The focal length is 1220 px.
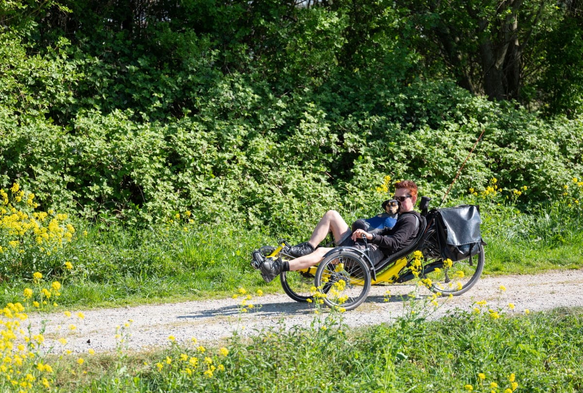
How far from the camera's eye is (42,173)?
57.9 feet

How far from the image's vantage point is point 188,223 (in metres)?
17.9

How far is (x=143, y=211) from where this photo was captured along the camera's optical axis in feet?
59.0

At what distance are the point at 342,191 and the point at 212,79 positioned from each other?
3.50 metres

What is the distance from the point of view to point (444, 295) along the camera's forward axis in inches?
548

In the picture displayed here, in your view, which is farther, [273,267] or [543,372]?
[273,267]

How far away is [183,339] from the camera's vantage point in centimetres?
1061

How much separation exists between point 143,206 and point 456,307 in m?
7.81

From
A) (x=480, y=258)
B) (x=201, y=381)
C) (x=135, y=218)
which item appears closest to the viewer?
(x=201, y=381)

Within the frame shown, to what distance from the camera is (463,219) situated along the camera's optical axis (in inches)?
529

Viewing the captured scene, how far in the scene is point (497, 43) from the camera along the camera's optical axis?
30.1m

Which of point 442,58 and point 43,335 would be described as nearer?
point 43,335

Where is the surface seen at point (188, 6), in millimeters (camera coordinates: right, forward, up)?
(-2016, 23953, 3736)

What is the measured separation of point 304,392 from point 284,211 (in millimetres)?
10402

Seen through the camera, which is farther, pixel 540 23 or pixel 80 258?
pixel 540 23

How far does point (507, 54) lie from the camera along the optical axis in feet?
101

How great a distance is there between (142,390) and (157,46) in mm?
16263

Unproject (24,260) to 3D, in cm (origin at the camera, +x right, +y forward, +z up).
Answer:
(-320, 1460, -76)

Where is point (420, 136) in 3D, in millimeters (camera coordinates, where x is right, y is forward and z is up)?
(2487, 23453, 1148)

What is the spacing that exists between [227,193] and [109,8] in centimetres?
628

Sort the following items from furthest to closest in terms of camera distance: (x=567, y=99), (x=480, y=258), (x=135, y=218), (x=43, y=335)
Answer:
1. (x=567, y=99)
2. (x=135, y=218)
3. (x=480, y=258)
4. (x=43, y=335)

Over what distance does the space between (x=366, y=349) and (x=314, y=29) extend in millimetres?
16052

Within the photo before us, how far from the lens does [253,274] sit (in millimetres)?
15727
